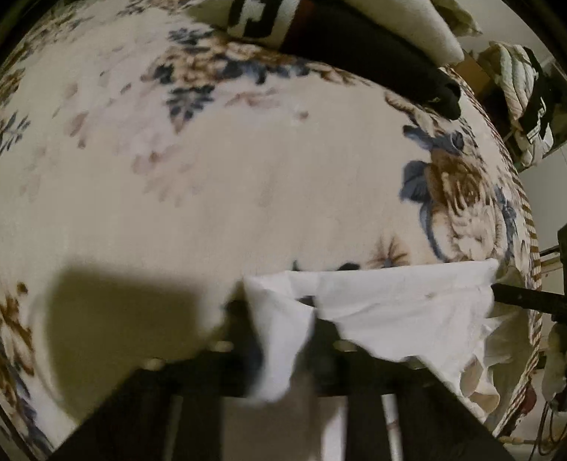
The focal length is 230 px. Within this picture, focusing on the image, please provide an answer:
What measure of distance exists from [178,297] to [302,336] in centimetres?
6.3

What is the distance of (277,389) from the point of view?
0.308ft

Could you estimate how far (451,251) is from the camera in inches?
6.12

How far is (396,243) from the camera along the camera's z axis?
0.141 meters

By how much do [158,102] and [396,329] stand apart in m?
0.222

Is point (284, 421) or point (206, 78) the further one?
point (206, 78)

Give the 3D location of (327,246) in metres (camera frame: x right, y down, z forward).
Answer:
(0.025, 0.009, 0.128)

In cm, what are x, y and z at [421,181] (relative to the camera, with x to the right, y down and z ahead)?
(11.8, -4.4, 16.6)

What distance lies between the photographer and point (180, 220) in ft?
0.364

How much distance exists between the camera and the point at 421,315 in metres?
0.126

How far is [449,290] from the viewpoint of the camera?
0.449ft

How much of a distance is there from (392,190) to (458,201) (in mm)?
94

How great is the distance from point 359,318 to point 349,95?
0.187 m

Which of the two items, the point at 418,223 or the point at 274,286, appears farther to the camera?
the point at 418,223

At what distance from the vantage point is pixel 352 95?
18.0 cm

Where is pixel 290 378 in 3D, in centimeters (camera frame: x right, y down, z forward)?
(0.4, 7.4, 9.7)

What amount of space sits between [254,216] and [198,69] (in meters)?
0.142

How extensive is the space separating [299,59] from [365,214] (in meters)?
0.170

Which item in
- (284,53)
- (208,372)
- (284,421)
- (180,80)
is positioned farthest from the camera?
(284,53)

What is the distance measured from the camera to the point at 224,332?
0.333ft

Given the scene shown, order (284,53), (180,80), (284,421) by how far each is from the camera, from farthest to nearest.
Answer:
1. (284,53)
2. (180,80)
3. (284,421)

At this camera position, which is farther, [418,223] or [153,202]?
[418,223]

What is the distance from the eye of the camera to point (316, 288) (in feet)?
0.381
